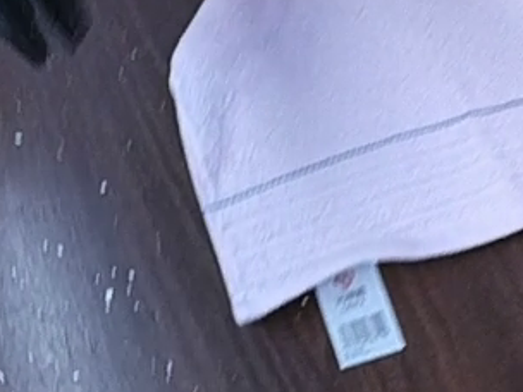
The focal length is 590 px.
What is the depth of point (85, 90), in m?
0.33
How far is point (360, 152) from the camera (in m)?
0.30
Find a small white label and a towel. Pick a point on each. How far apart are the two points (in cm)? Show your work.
Small white label: pixel (356, 308), depth ≈ 27.6 cm
Towel: pixel (406, 85), depth ≈ 31.1 cm
Gap across the image ≈ 12.3 cm
Depth gap = 31.1 - 27.6 = 3.5 cm
Straight-line distance = √(gap across the image² + depth gap²) = √(12.3² + 3.5²) = 12.8 cm
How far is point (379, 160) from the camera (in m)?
0.30
